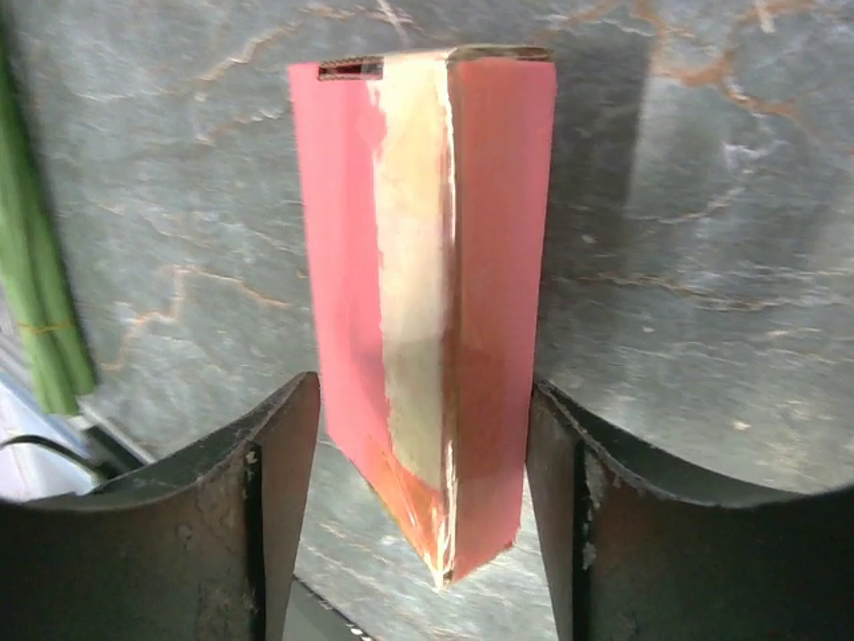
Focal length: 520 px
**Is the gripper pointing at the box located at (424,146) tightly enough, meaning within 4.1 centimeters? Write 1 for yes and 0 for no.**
0

